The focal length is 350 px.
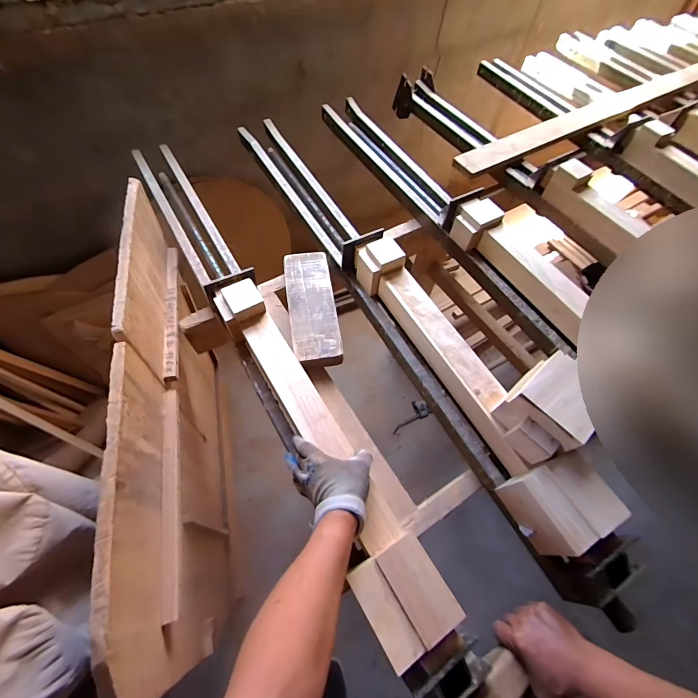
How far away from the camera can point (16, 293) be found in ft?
3.813

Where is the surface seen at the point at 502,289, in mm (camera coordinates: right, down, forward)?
(367, -142, 828)

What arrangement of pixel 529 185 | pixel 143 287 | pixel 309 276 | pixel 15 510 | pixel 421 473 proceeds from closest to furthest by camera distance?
1. pixel 15 510
2. pixel 143 287
3. pixel 309 276
4. pixel 529 185
5. pixel 421 473

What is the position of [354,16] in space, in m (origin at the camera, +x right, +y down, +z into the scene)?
(0.016, -1.067, 1.106)

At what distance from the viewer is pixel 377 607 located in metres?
0.448

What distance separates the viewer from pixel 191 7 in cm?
94.5

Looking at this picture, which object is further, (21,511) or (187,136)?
(187,136)

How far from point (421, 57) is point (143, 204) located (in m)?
1.176

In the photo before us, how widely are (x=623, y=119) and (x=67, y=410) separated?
2.101 metres

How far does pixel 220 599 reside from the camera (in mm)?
946

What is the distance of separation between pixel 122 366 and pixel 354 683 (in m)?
1.195

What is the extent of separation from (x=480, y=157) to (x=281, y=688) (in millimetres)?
1154

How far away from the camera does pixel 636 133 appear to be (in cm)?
96.1

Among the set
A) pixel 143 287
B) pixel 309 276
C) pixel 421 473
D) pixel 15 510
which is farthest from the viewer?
pixel 421 473

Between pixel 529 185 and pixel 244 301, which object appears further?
pixel 529 185

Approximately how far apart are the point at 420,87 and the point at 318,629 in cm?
148.7

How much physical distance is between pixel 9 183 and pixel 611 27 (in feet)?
7.349

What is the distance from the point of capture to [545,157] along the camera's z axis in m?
1.090

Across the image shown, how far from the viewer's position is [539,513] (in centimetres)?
52.5

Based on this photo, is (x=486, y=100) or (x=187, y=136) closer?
(x=187, y=136)

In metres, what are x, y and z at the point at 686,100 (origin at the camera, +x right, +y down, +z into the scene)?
(1.021, -0.753, 1.045)

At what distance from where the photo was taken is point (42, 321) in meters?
1.186

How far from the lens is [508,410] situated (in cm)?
57.6
